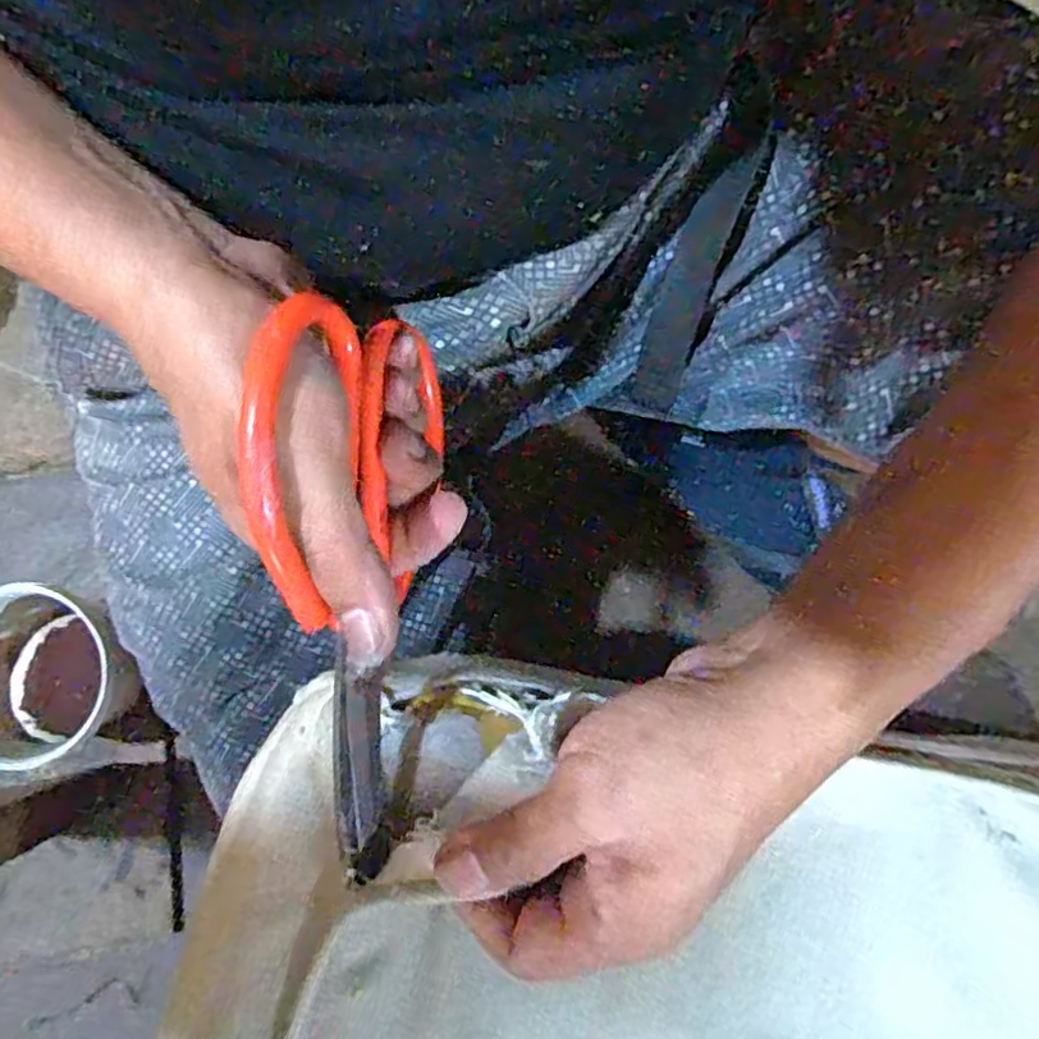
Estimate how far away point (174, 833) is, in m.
0.612
